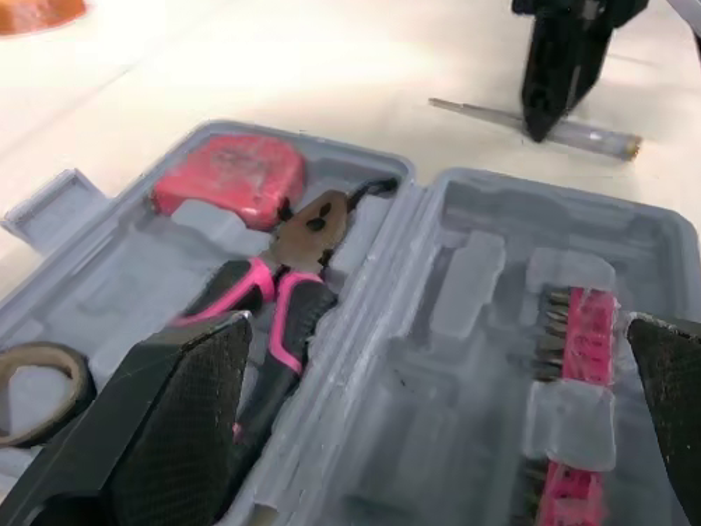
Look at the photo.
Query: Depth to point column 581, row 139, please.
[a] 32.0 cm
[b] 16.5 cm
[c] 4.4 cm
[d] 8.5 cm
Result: [a]
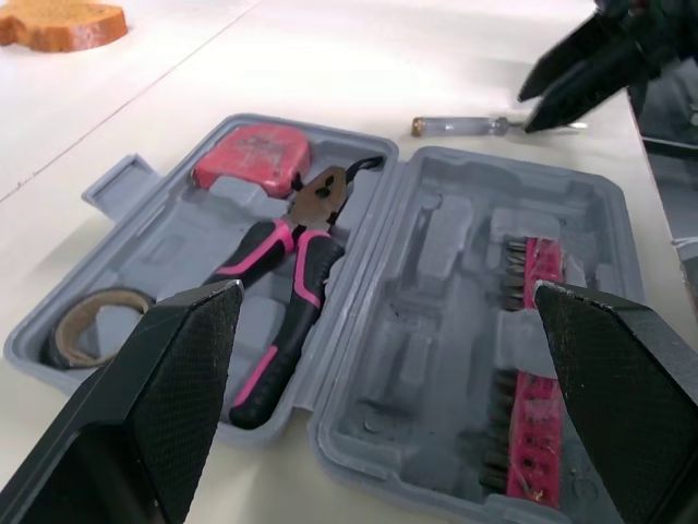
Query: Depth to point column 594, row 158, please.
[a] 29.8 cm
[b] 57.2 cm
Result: [a]
